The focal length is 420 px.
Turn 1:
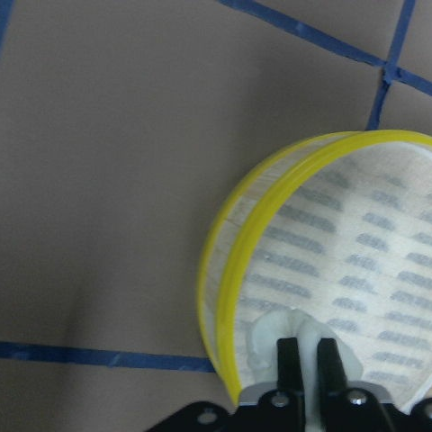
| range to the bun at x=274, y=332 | 16.8 centimetres |
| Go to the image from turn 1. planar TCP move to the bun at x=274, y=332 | left 1.2 centimetres, up 1.0 centimetres |
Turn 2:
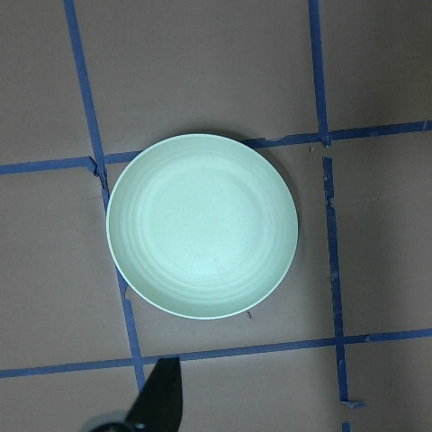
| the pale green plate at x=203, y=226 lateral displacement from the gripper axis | left 9.1 centimetres |
